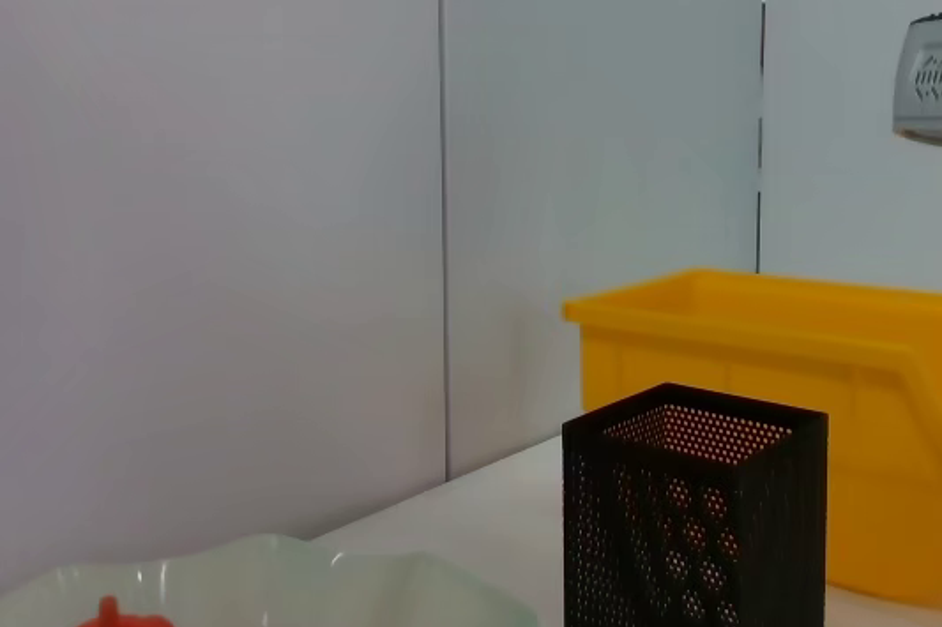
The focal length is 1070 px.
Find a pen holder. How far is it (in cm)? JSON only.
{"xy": [693, 530], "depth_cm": 35.6}
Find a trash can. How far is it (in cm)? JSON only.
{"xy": [831, 384], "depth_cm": 48.0}
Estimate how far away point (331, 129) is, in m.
0.54
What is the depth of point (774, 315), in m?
0.63
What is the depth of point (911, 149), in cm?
88.3
